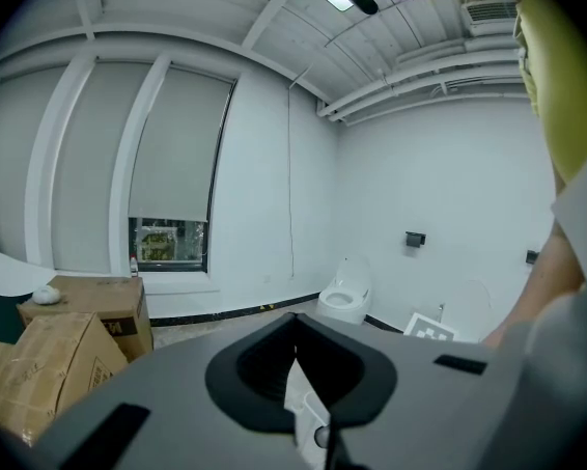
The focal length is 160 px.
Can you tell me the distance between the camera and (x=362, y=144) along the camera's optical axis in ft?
5.797

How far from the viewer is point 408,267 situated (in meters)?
1.346

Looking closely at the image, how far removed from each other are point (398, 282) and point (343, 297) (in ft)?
1.989

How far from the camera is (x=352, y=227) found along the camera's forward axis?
1878 millimetres

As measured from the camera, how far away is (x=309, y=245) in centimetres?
193.7

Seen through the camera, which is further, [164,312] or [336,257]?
[336,257]

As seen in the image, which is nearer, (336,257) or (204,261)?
(204,261)

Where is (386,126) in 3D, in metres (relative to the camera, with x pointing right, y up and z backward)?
(1.111, 1.304, -1.505)

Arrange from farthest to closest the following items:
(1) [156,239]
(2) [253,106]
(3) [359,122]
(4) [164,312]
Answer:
1. (3) [359,122]
2. (2) [253,106]
3. (1) [156,239]
4. (4) [164,312]

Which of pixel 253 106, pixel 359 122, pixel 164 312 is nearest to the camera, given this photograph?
pixel 164 312

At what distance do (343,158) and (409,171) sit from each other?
90.3 centimetres

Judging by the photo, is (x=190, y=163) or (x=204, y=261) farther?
(x=204, y=261)

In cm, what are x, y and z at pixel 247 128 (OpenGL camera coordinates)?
(-44.1, 103.9, -131.7)

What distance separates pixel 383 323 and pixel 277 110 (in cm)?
261.0

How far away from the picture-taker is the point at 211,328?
117.8 cm

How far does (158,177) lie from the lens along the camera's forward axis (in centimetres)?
106.2

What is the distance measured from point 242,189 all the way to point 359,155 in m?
1.511

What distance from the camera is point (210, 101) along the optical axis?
1182 millimetres

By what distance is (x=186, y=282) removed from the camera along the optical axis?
3.763ft

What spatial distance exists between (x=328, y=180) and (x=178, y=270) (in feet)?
6.693

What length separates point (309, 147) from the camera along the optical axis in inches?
69.62

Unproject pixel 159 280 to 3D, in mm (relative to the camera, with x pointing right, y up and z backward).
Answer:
(-1130, -383, -1045)

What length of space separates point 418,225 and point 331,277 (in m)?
1.252
